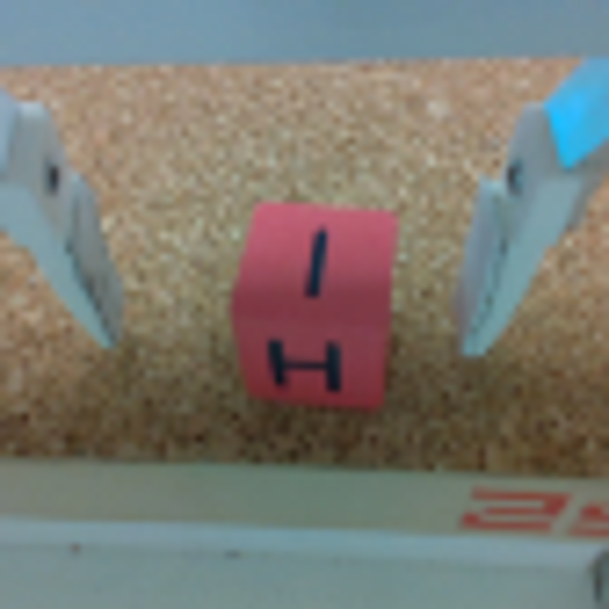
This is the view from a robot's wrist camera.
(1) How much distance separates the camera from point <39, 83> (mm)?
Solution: Roughly 261mm.
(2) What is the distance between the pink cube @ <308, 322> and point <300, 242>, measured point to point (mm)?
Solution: About 20mm.
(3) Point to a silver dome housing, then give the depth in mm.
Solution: I don't see a silver dome housing.
